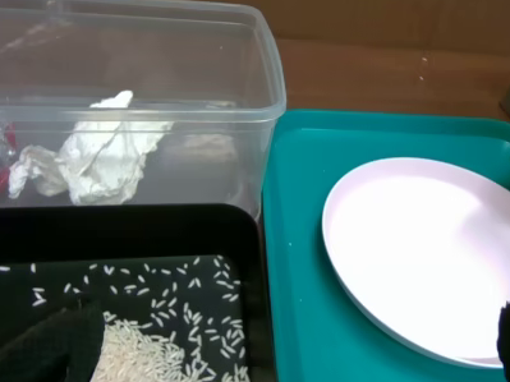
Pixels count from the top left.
With respect to the fingers, the round plate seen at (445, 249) is located on the right.
With respect to the gripper tips, the lateral displacement of the white tissue is 12.9 centimetres to the left.
Depth-wise, along the approach, the round plate lies in front of the fingers by 18.9 centimetres.
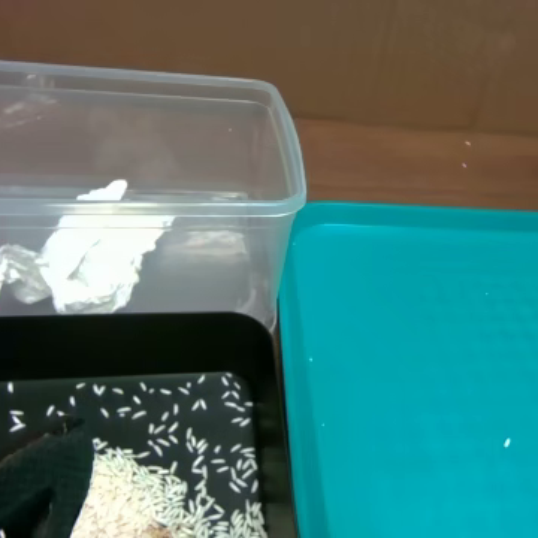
With respect to the fingers, the white tissue is located on the left.
With respect to the gripper tips, the lateral displacement of the black tray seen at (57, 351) is 14.3 centimetres to the left.
Depth-wise, along the approach, the black tray lies in front of the fingers by 14.1 centimetres.
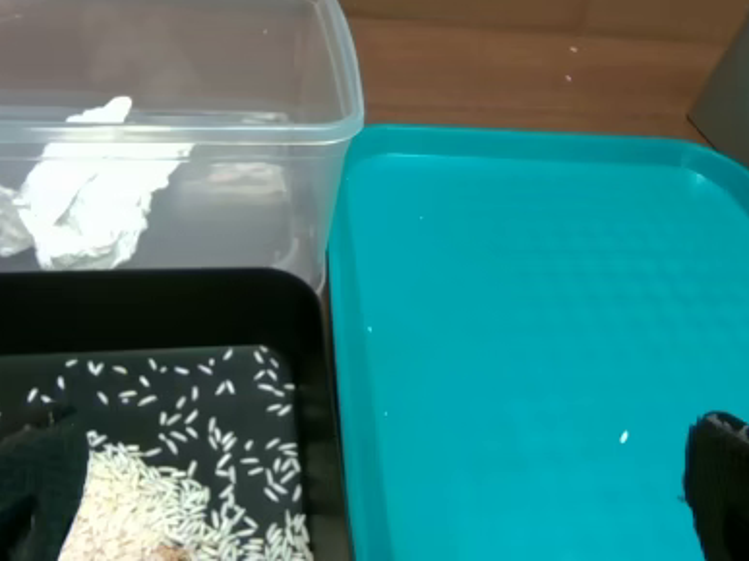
With respect to the fingers, the white tissue is located on the left.
With respect to the gripper tips, the lateral displacement of the black tray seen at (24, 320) is 14.9 centimetres to the left.
Depth-wise, along the approach, the black tray lies in front of the fingers by 13.9 centimetres.
